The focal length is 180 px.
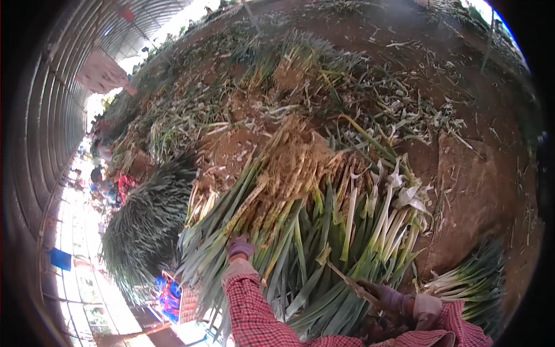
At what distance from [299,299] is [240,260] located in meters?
0.319

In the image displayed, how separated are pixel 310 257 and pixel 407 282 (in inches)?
36.15

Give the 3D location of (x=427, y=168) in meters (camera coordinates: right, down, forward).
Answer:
(1.283, -0.079, 1.140)

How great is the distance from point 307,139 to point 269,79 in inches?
59.62

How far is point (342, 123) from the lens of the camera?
1483mm

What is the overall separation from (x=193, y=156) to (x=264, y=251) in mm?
1915

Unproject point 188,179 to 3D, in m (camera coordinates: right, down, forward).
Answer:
(-1.099, 0.019, 1.935)

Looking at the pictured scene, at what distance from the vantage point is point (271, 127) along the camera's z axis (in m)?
1.783

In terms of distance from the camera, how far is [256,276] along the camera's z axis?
418 mm

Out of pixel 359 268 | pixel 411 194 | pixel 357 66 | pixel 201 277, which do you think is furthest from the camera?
pixel 357 66

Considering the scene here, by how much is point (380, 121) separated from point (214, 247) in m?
1.588

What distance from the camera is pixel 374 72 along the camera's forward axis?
1635mm

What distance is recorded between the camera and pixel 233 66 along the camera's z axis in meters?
2.624

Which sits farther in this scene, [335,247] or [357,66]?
[357,66]

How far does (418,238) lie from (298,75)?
187.1 cm

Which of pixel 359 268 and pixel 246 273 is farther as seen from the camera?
pixel 359 268

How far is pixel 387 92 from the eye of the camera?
147.1 centimetres

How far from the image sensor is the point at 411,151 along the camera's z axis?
1.207 metres

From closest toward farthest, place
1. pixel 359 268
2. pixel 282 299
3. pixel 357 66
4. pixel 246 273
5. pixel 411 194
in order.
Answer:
pixel 246 273 < pixel 359 268 < pixel 282 299 < pixel 411 194 < pixel 357 66

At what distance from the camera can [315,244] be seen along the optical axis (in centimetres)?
67.2

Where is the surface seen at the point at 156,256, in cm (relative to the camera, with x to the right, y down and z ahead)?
(-138.0, 87.7, 150.3)

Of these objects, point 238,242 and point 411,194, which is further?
point 411,194

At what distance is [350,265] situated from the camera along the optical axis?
1.959ft
